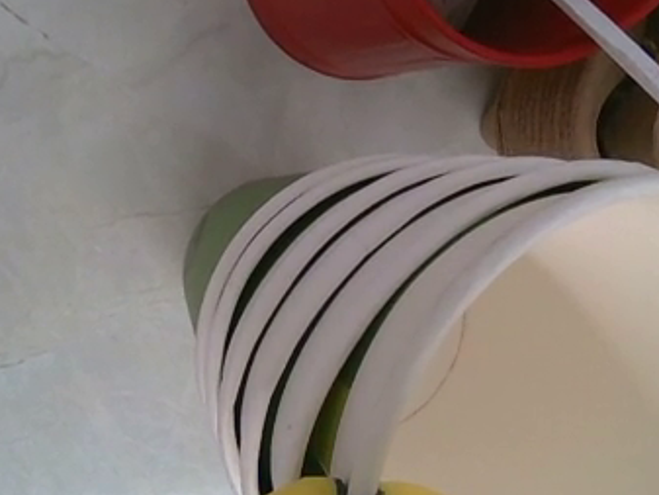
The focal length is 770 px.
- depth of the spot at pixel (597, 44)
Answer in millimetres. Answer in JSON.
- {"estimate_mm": 192}
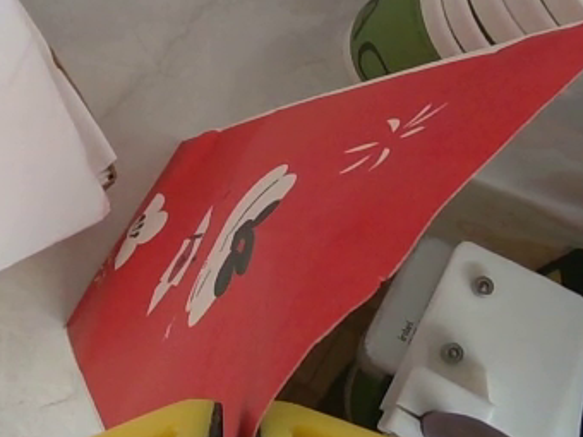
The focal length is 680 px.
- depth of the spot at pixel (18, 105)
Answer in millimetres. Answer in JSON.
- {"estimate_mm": 250}
